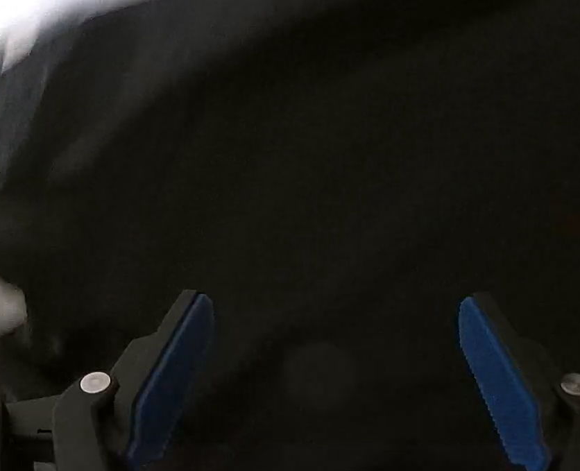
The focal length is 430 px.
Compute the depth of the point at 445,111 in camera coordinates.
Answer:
18.5 centimeters
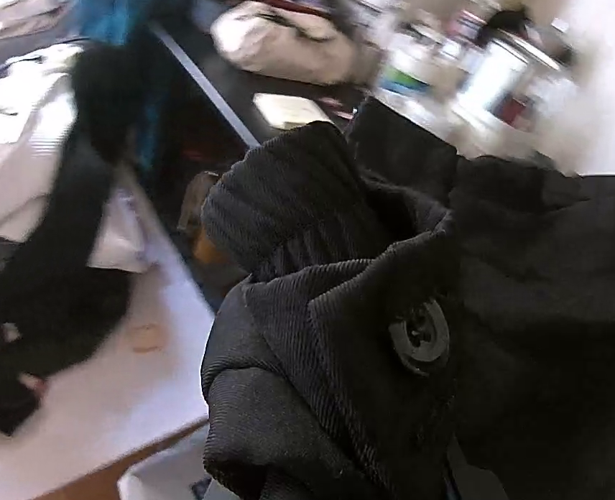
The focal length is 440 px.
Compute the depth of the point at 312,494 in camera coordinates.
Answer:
8.7 centimeters
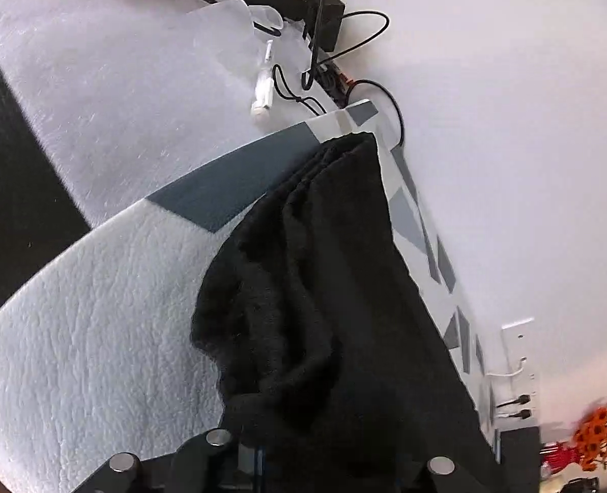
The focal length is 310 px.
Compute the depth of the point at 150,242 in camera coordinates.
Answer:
13.7 centimeters
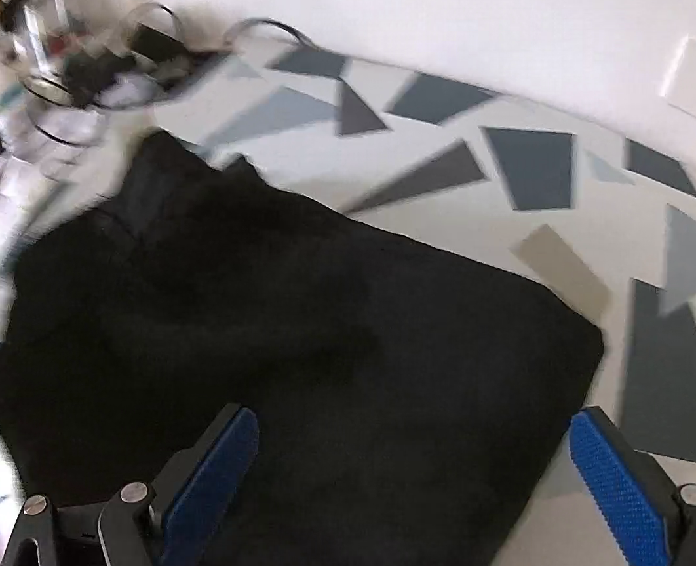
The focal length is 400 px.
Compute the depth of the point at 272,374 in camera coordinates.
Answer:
19.7 centimeters
